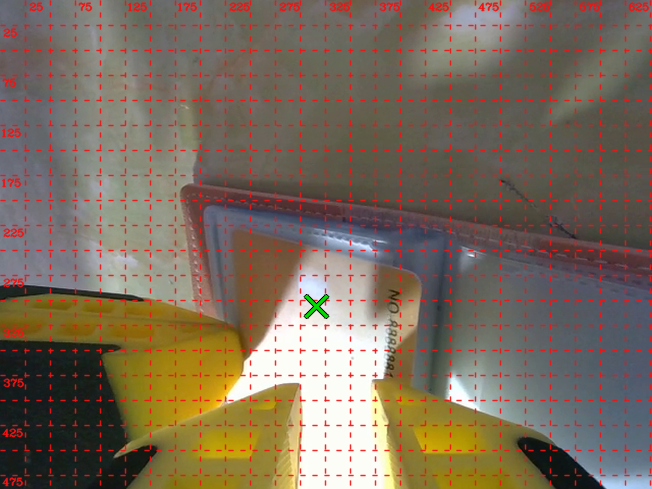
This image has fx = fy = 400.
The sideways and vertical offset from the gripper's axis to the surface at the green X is 0.5 cm left and 1.8 cm up.
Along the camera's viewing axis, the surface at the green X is 9.7 cm out.
